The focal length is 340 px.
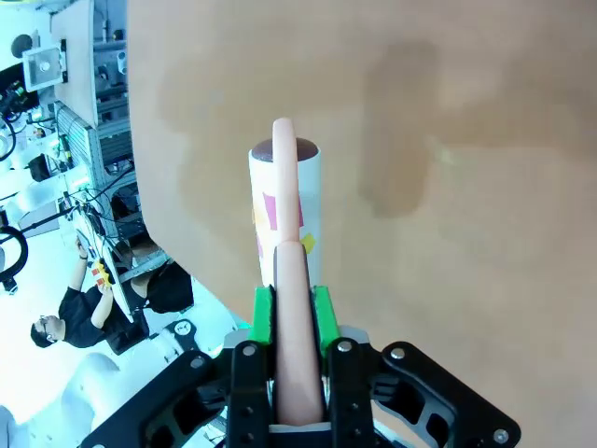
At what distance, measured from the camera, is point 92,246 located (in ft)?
5.60

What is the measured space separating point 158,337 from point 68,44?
5.029 ft

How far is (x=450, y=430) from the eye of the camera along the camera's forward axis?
8.1 centimetres

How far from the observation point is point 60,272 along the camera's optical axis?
7.210ft

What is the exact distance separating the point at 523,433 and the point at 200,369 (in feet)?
1.09

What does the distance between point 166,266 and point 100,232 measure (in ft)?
1.81

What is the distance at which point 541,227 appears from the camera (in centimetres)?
19.2

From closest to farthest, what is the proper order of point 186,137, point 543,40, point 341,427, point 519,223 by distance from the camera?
point 341,427 → point 543,40 → point 519,223 → point 186,137

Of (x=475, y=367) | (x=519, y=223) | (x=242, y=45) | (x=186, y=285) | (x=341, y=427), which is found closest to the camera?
(x=341, y=427)

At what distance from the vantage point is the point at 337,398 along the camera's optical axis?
94mm

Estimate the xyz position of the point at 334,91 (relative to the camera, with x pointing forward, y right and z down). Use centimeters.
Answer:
(27.6, 3.1, -12.2)

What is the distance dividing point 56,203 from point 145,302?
868 millimetres

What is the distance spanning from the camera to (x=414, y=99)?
0.23m

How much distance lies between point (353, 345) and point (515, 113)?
182 mm

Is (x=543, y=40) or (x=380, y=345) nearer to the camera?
(x=543, y=40)

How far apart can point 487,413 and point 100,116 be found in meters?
1.62

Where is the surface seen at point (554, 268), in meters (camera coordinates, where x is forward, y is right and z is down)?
(0.192, 0.183, 0.027)

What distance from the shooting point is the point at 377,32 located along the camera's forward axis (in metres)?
0.23

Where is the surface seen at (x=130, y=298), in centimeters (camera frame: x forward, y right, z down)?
(182.4, -101.3, 40.1)

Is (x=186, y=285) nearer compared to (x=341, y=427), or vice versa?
(x=341, y=427)

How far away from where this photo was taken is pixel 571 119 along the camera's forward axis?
0.15m

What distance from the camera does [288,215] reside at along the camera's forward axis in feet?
0.57

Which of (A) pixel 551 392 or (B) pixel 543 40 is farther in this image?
(A) pixel 551 392
